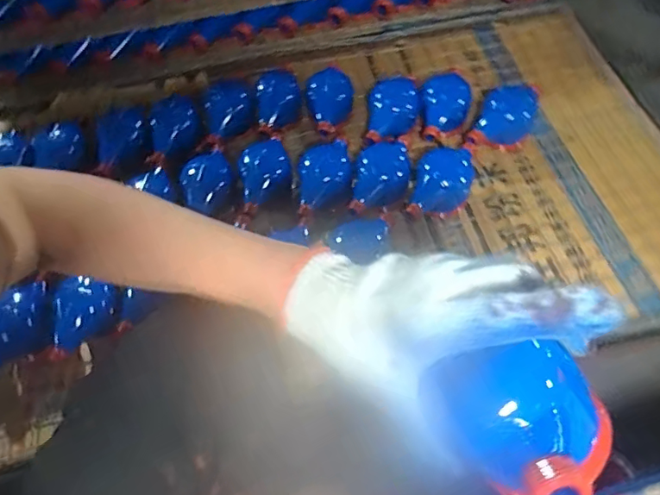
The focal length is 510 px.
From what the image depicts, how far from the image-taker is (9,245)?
28.6 cm

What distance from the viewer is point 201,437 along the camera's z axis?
1.043 feet

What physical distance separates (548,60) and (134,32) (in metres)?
0.790

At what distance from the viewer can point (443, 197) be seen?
29.06 inches

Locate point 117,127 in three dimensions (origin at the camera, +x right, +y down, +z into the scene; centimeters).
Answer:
(-35.6, -20.2, 85.1)

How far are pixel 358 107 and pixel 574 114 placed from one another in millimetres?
371

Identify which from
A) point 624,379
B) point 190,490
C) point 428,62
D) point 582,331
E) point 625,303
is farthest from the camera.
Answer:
point 428,62

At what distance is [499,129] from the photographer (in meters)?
0.793

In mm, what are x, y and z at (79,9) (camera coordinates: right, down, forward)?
(-471, -448, 954)

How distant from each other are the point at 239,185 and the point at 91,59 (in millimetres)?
492

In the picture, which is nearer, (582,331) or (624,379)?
(582,331)

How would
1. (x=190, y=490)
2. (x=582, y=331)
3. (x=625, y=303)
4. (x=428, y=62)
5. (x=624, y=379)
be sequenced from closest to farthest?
1. (x=582, y=331)
2. (x=190, y=490)
3. (x=625, y=303)
4. (x=624, y=379)
5. (x=428, y=62)

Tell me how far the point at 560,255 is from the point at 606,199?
13.5 cm

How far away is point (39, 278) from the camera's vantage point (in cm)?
71.9

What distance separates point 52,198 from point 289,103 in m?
0.596

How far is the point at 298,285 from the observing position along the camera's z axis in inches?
11.92

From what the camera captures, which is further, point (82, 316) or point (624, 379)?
point (624, 379)

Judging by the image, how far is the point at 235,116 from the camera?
857mm

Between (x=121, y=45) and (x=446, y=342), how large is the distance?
101.3 cm

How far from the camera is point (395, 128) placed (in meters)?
0.837

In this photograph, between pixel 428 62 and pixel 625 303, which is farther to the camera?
pixel 428 62

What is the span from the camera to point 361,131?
882 mm

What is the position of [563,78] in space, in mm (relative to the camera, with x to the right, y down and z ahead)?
(415, -300, 901)
